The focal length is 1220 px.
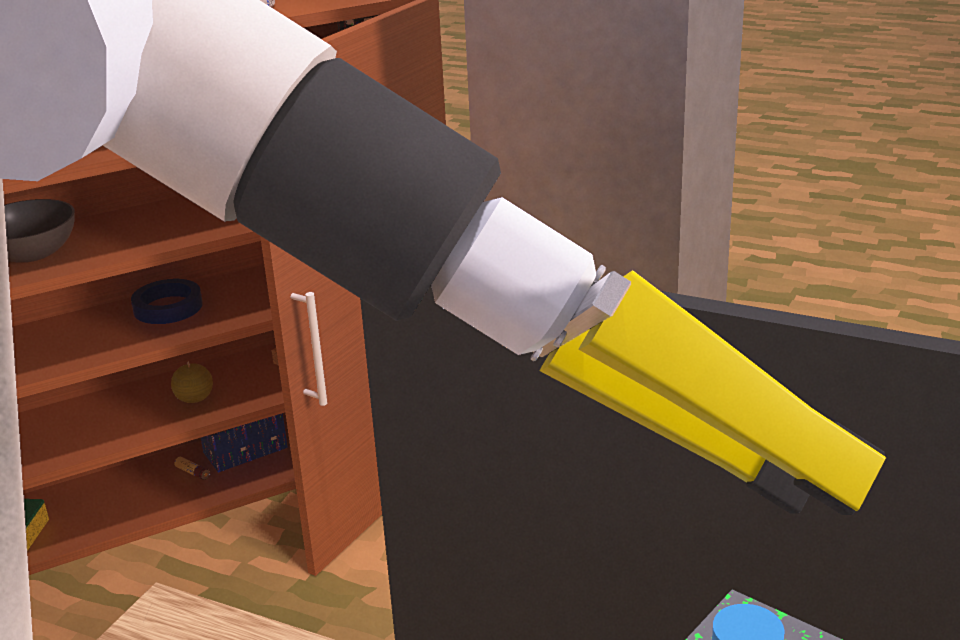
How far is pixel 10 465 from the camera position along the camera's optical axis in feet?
1.511

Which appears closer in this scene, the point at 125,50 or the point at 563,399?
the point at 125,50

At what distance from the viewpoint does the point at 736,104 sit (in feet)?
5.424

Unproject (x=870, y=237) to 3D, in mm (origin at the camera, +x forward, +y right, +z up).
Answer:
(2708, 870, 184)

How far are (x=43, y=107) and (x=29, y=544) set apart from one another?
1.676 meters

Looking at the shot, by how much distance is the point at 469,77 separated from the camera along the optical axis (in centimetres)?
152.9

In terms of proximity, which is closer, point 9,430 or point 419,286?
point 419,286

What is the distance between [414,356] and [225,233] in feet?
2.476

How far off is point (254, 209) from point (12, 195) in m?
1.566

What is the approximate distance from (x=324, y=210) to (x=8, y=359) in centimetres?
18.3

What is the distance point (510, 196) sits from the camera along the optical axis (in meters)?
1.582

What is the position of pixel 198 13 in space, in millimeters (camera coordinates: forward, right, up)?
(319, -74, 80)

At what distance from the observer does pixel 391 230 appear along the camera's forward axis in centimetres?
32.1

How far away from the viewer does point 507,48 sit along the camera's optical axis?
148.7 centimetres

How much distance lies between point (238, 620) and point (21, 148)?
21.84 inches

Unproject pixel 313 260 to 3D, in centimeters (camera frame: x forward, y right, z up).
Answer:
(33.5, -4.6, 1.6)

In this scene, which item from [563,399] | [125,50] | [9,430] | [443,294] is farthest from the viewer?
[563,399]

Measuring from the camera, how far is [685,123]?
4.714ft

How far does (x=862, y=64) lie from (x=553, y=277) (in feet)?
12.358

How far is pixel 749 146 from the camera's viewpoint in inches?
127.21

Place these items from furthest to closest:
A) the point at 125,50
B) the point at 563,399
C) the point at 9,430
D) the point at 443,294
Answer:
the point at 563,399
the point at 9,430
the point at 443,294
the point at 125,50

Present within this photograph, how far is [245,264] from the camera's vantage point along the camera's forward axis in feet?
6.489
